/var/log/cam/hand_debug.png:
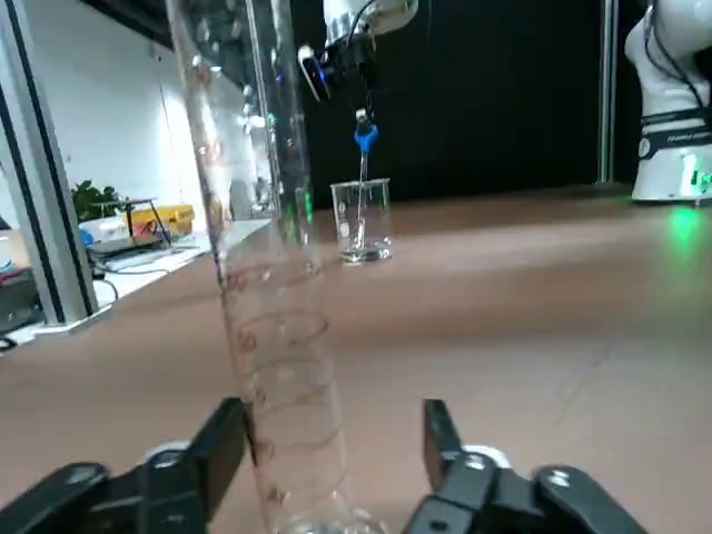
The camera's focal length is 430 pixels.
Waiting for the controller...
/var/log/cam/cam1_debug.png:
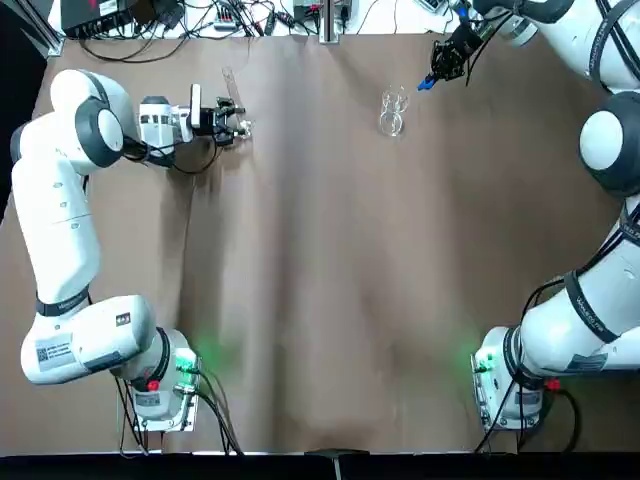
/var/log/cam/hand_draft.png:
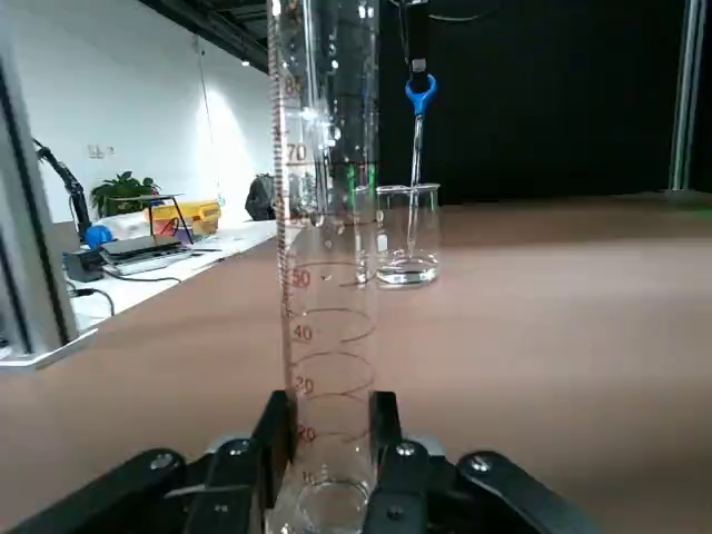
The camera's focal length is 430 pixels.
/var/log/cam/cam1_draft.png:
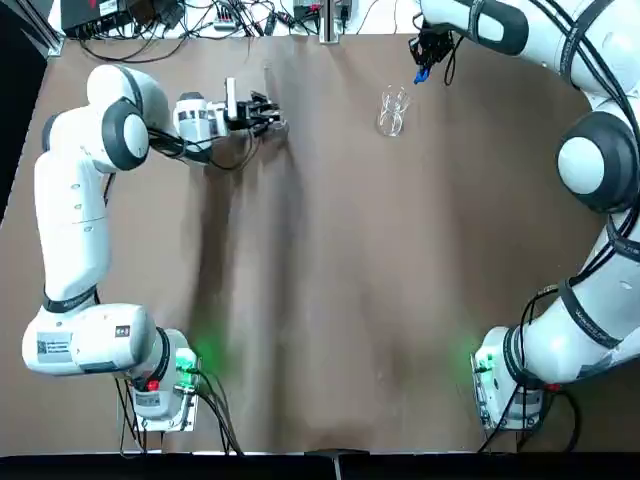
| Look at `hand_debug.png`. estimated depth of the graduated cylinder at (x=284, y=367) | 13 centimetres |
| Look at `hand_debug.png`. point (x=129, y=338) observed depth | 44 centimetres |
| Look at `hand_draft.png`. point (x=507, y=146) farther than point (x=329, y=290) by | 130 centimetres |
